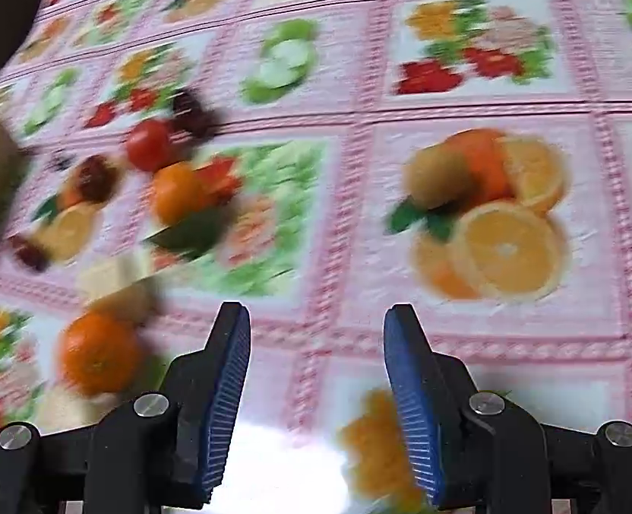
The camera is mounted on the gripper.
Along the camera's viewing axis, point (295, 123) is 25.0 centimetres out.
Point (154, 49) sits 35.0 centimetres from the camera.
Ranking point (330, 490) and point (197, 232) by depth, the farther comes out as point (197, 232).
The distance separating point (295, 123) and point (106, 185) is roughly 12.4 centimetres.
Point (106, 185) is at a depth of 26.7 centimetres.
Measured from the camera, point (241, 332) is 11.1 centimetres away.
The straight-line distance between point (154, 49) and point (197, 232) is 22.1 centimetres.
